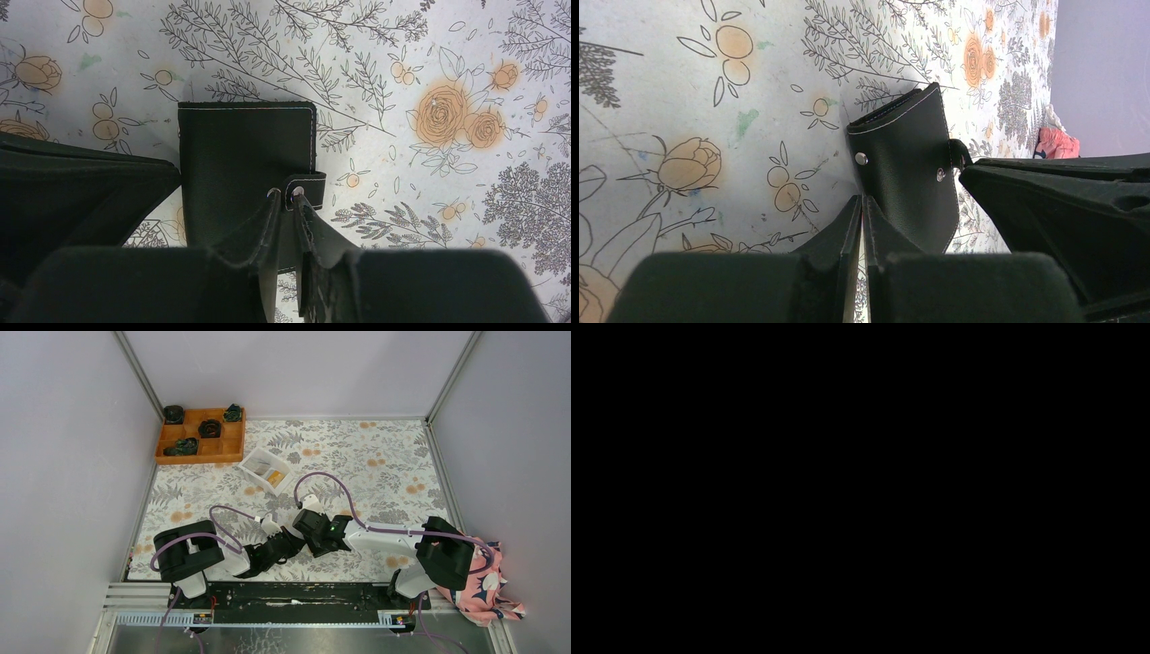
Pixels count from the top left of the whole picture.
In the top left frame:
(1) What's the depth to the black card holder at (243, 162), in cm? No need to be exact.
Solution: Roughly 16 centimetres from the viewpoint.
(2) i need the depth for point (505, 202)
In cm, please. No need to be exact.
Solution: That's 24 centimetres.
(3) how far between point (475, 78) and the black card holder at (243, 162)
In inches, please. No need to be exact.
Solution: Somewhere around 7 inches.
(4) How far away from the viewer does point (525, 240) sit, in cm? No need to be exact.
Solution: 25 centimetres or so.
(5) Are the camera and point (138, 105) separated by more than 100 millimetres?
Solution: Yes.
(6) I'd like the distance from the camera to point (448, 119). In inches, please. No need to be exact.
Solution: It's roughly 8 inches from the lens.
